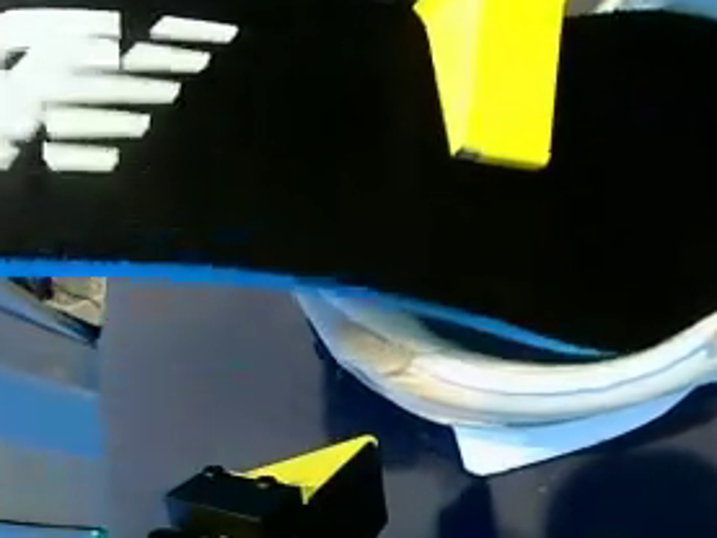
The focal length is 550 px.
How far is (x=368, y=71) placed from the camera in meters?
0.09

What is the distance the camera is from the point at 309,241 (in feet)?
0.26

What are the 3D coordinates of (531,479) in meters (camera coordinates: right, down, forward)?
(0.057, 0.076, 0.177)

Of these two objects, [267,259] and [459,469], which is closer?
[267,259]

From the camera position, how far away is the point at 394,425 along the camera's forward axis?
208mm

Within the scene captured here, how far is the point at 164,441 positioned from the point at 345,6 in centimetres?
24.5

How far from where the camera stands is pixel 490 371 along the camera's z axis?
0.341ft

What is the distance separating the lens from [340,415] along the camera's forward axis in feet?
0.73

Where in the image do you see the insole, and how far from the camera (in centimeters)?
(366, 159), 8.4 centimeters

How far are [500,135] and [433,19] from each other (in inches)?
1.02

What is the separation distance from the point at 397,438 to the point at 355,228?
0.14 meters

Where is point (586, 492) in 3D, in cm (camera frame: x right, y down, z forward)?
(7.3, 7.9, 16.6)

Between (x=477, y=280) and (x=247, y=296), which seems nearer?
(x=477, y=280)

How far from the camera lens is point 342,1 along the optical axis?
87 mm

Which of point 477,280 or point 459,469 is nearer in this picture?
point 477,280

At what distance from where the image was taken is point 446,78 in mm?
90

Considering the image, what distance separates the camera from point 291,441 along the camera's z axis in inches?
9.02
